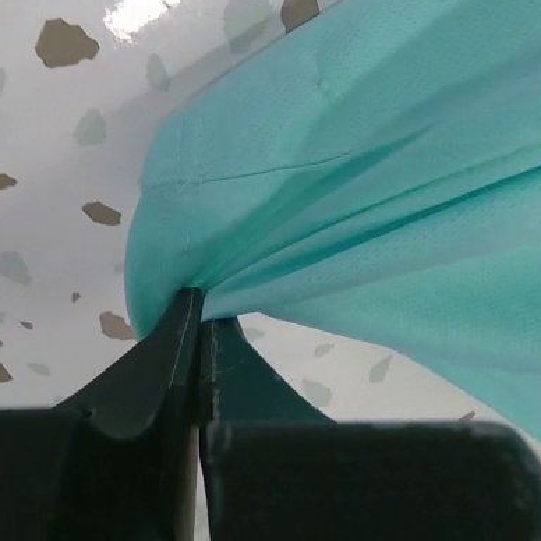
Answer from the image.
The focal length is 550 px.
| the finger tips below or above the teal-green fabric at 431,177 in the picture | below |
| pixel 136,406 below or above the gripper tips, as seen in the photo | below |
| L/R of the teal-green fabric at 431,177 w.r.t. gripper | right |
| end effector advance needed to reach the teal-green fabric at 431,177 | 3.6 centimetres |
